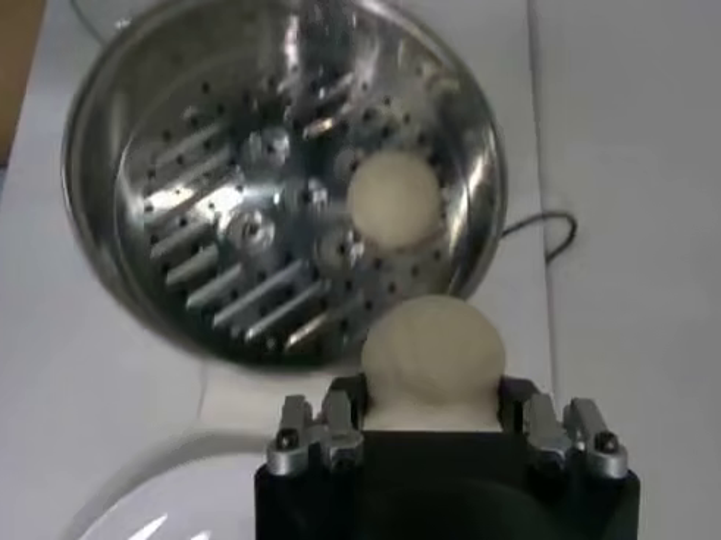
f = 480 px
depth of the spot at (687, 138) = 66.3 centimeters
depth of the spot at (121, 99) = 35.7 centimeters
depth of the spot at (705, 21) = 72.7 centimeters
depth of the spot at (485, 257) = 34.3 centimeters
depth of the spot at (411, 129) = 39.6 centimeters
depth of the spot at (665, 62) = 69.2 centimeters
